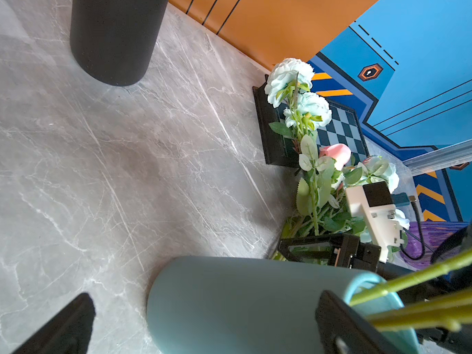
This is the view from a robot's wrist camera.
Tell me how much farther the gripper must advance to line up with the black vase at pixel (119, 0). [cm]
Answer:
20.3 centimetres
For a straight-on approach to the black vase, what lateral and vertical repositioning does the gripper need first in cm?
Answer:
8.4 centimetres left, then 12.6 centimetres up
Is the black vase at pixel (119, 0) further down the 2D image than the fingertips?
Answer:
no
